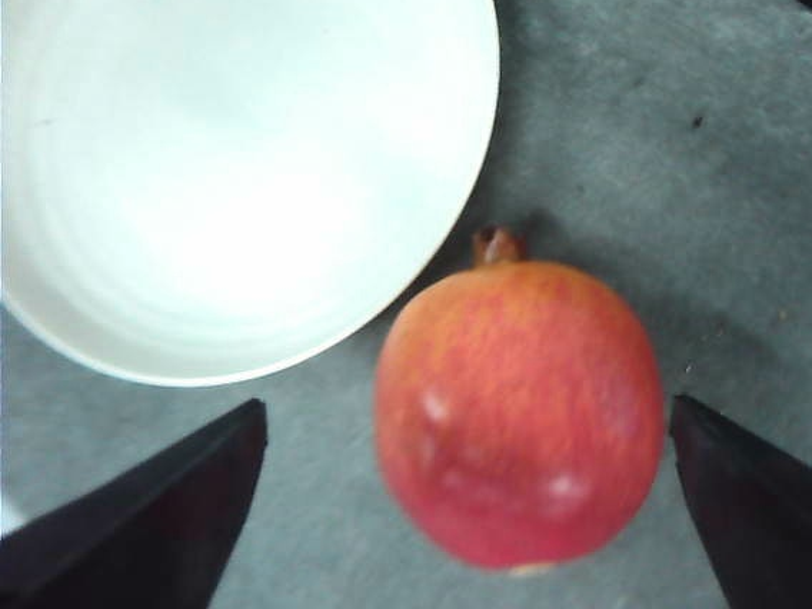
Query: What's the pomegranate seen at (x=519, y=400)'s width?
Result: ~7.3 cm.
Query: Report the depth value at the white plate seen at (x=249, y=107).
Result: ~23.8 cm.
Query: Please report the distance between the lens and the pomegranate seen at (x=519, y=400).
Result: ~14.1 cm.
